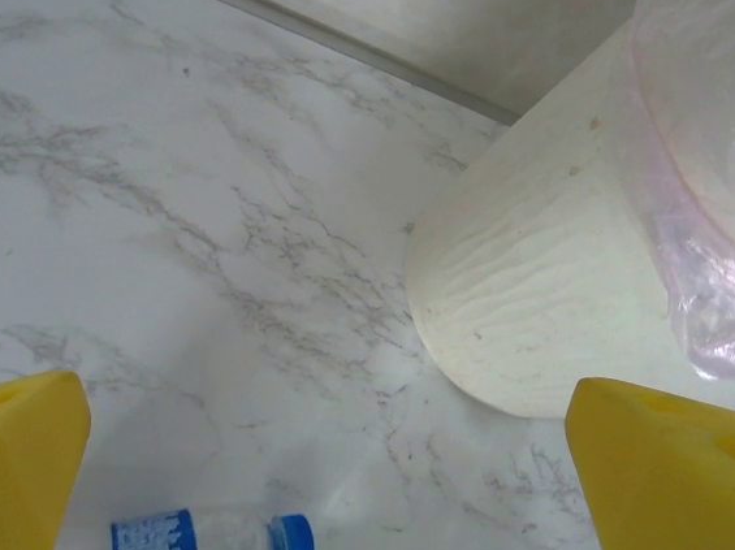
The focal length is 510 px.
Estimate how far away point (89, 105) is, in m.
0.385
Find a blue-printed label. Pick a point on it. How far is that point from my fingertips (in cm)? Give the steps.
Where the fingertips would meet: at (327, 402), depth ≈ 9.5 cm
Blue-printed label: at (160, 535), depth ≈ 26.4 cm
Ahead = object depth − fingertip depth = 26.4 − 9.5 = 16.9 cm
Right of the fingertips ≈ -8.5 cm
Down from the fingertips ≈ 12.3 cm
Distance = √(ahead² + right² + down²) = √(16.9² + (-8.5)² + 12.3²) = 22.6 cm
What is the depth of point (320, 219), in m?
0.427
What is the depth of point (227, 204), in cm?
39.9
